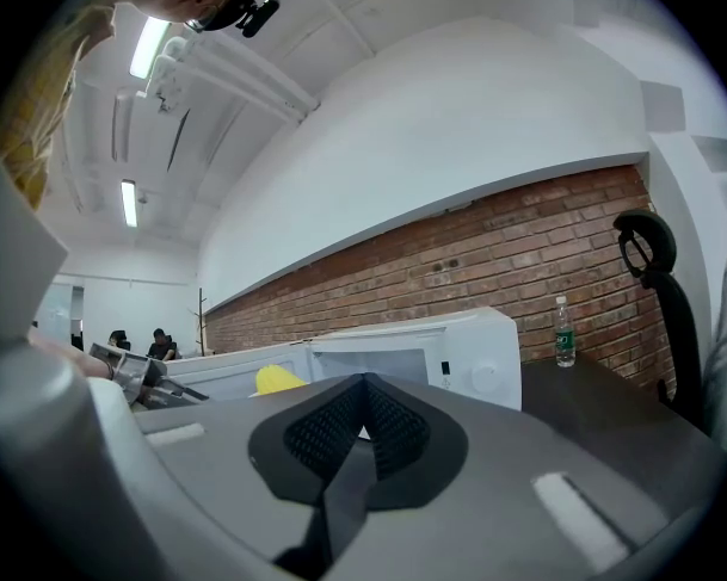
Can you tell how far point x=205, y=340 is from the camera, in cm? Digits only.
294.3
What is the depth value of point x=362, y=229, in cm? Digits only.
78.0
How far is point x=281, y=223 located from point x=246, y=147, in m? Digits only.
1.453
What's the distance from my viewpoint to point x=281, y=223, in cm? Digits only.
115.5
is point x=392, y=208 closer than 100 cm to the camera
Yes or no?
yes
